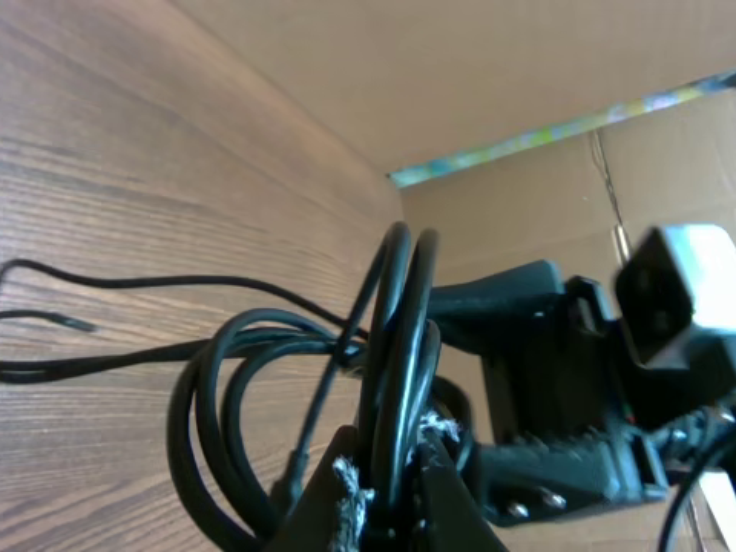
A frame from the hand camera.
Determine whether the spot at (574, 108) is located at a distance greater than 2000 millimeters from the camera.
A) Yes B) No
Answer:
B
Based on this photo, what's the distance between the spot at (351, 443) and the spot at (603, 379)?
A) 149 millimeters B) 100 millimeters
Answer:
A
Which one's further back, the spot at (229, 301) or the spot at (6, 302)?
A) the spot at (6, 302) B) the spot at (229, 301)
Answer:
B
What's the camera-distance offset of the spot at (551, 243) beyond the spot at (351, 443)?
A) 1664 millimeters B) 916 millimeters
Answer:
B
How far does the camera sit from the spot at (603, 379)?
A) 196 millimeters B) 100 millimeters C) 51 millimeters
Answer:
A
